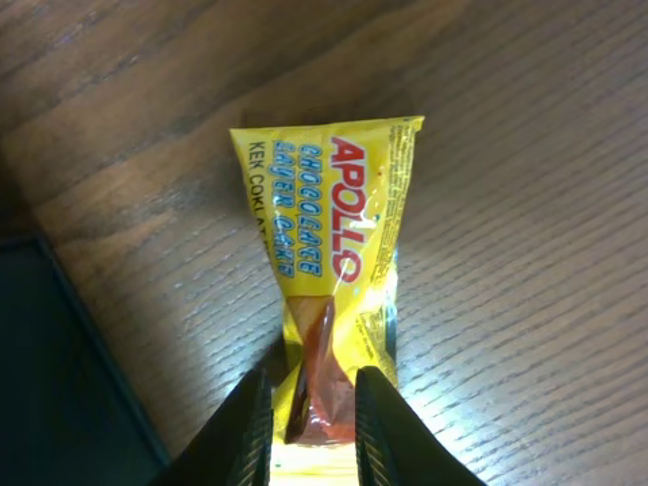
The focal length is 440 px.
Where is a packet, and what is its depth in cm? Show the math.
Pixel: (326, 170)
Edges: (326, 125), (349, 442)
Apparent size = √((349 − 326)² + (442 − 125)²) = 318 px
Real size ≈ 8.2 cm
Distance = focal length × real size / apparent size = 440 × 8.2 / 318 = 11.3 cm
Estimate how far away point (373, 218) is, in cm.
10.9
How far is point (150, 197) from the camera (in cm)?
14.4
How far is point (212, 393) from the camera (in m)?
0.15
